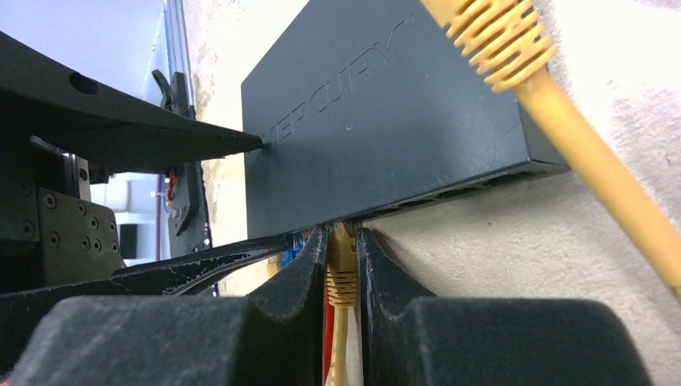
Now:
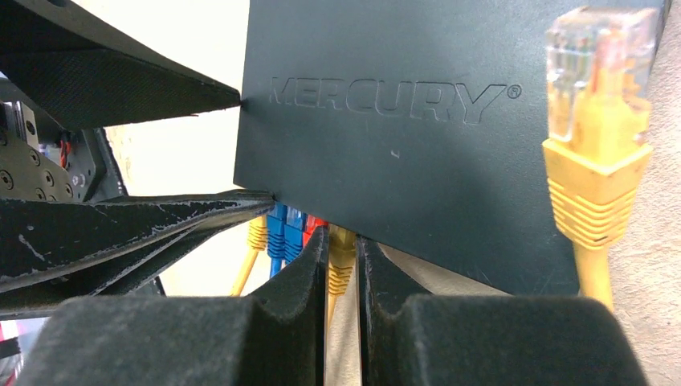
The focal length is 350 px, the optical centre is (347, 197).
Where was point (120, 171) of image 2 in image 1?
[208, 213]
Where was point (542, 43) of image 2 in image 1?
out of view
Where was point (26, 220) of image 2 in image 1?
moved
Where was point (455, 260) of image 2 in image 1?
moved
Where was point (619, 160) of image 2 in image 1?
out of view
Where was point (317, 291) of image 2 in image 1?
on the gripper
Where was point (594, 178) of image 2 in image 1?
out of view
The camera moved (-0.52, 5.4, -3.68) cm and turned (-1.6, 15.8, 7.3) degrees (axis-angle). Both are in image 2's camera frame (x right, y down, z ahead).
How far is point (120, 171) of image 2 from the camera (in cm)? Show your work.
Same point in image 1: (208, 213)
Lens distortion: small
Corrected for the turn = (208, 213) rotated by (1.6, -15.8, -7.3) degrees = (83, 232)
Shift in y = 232 − 171 = 61 px
Pixels from centre = 232 − 197 = 35 px
Depth = (focal length × move down − pixels from centre × move ahead) / shift = (350 × 5.4 − 35 × (-3.68)) / 61 = (1890 − (-128.8)) / 61 = 2018.8 / 61 = 33.1 cm
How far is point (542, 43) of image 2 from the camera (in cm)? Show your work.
Same point in image 1: out of view, so can't triangulate
Depth by eye ≈ 8.8 cm
